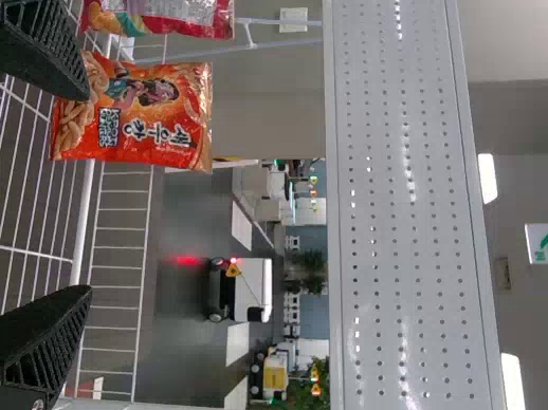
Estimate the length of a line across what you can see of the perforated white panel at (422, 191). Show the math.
Real size: about 19.5 cm
Edge pixels: (327, 193), (480, 190)
Size in pixels = sqrt((480 - 327)^2 + (193 - 190)^2) = 153 px
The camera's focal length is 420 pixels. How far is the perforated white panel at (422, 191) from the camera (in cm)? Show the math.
Distance = focal length * real size / size in pixels = 420 * 19.5 / 153 = 53.5 cm
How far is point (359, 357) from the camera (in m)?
0.49
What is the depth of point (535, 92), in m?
1.66
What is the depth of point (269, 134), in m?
2.12
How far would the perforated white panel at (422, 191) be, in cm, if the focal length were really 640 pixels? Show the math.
Distance = focal length * real size / size in pixels = 640 * 19.5 / 153 = 81.6 cm
